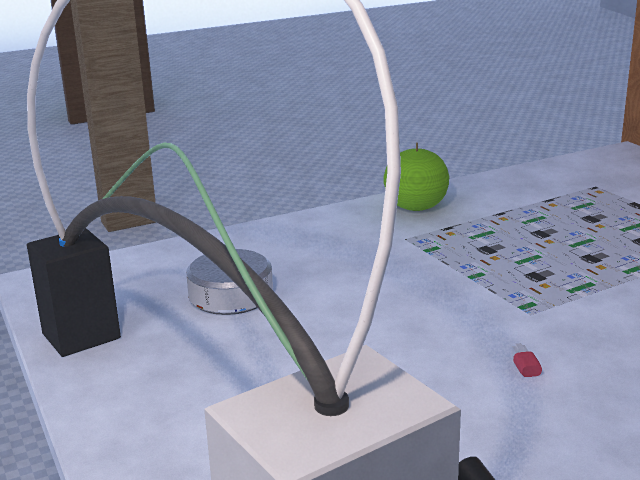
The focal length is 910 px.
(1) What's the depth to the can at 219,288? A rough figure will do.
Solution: Looks like 87 cm.
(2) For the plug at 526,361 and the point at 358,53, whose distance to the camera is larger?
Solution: The point at 358,53, by depth.
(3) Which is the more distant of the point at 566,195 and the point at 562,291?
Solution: That would be the point at 566,195.
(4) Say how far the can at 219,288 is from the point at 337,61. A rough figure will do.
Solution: approx 375 cm
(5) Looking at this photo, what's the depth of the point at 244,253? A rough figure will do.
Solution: Maybe 93 cm.
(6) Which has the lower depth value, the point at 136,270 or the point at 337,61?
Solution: The point at 136,270 is the nearer one.
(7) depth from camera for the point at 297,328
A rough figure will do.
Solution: That's 48 cm.
